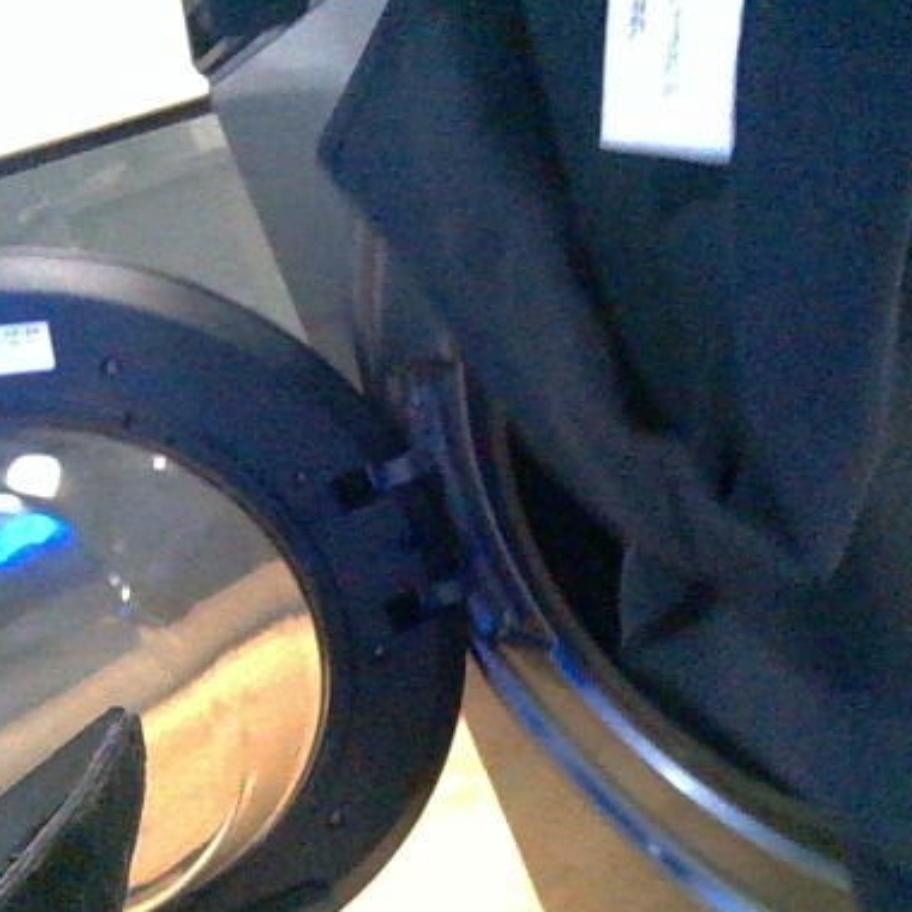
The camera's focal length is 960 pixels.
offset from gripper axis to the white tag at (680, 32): Right by 3.5 cm, then up by 5.9 cm.
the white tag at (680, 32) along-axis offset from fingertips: 10.7 cm.
